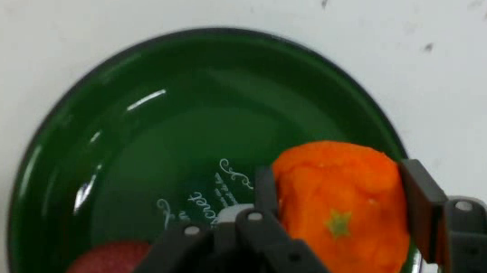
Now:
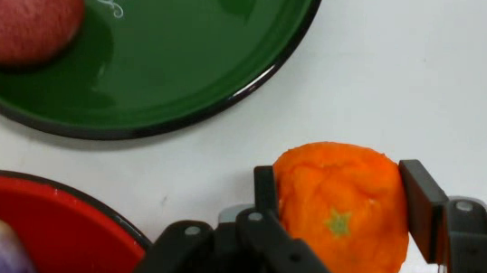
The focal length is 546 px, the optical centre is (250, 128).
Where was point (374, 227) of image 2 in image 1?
moved
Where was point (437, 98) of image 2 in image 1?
out of view
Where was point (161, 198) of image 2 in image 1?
out of view
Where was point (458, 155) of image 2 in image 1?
out of view
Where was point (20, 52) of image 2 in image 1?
out of view
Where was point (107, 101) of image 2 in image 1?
out of view
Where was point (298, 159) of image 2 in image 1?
moved
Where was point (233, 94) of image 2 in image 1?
out of view
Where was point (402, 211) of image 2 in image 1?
moved
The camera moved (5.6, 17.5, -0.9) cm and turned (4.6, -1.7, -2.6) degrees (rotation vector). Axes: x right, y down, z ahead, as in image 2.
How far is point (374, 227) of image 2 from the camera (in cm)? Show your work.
Same point in image 1: it moved, so can't triangulate
Estimated depth ≈ 17.6 cm
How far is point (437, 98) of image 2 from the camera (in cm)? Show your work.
Same point in image 1: out of view, so can't triangulate
Estimated depth ≈ 30.0 cm
